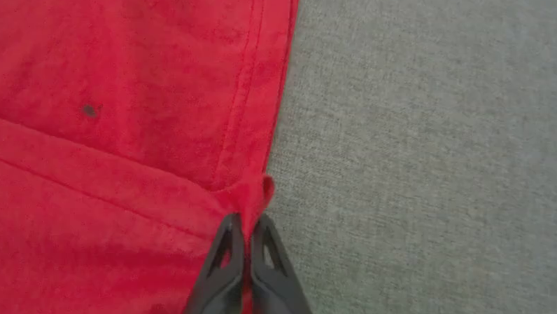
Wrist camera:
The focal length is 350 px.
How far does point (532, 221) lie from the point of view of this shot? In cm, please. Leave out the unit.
16.0

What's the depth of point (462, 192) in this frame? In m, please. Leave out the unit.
0.157

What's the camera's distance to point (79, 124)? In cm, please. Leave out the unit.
12.6

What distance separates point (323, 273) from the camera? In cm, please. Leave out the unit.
12.8

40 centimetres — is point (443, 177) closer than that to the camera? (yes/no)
yes

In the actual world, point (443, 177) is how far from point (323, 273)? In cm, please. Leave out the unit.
7.2

